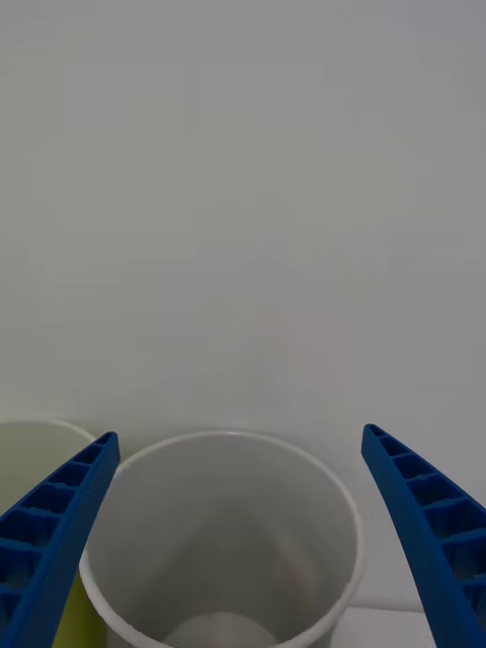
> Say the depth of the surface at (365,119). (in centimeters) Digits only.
31.5
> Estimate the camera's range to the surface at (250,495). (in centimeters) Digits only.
40.1
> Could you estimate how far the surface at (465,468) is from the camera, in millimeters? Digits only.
393
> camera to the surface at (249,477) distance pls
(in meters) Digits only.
0.395
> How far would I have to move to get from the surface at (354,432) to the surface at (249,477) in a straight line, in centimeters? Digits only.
11.3
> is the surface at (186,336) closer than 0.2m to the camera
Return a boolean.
false
